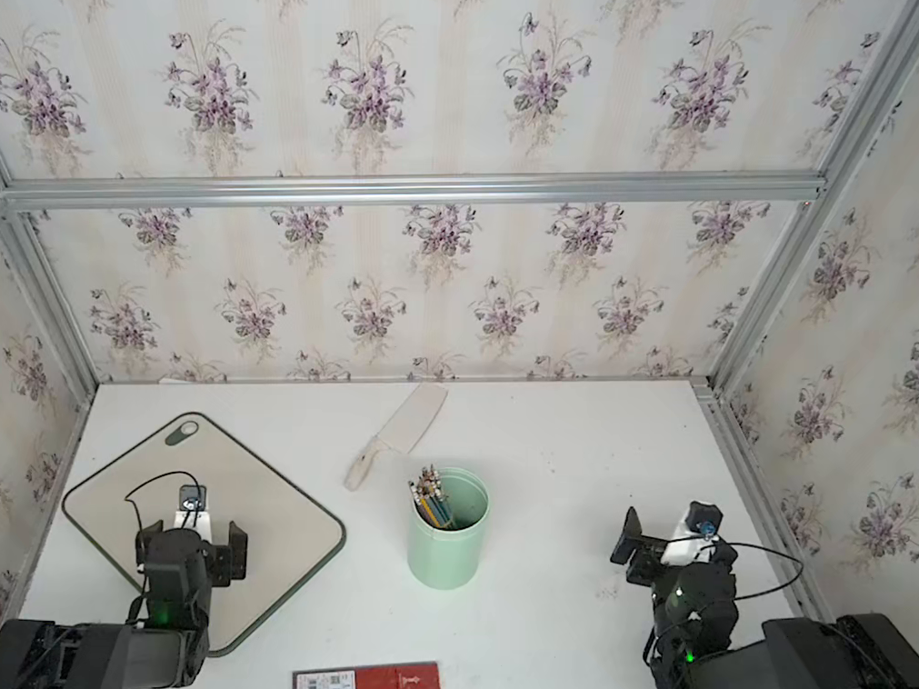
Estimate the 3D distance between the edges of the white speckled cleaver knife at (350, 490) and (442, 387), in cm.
28.7
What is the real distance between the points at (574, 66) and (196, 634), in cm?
85.5
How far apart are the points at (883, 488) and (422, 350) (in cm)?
73.1
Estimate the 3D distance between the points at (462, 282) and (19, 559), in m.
0.843
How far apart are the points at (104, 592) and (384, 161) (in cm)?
69.8
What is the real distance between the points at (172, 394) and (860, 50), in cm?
115.2
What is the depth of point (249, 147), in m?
0.954
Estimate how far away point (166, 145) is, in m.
0.942
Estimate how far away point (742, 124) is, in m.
0.922
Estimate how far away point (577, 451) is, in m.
1.129
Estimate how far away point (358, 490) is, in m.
1.069
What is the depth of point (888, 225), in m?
0.895
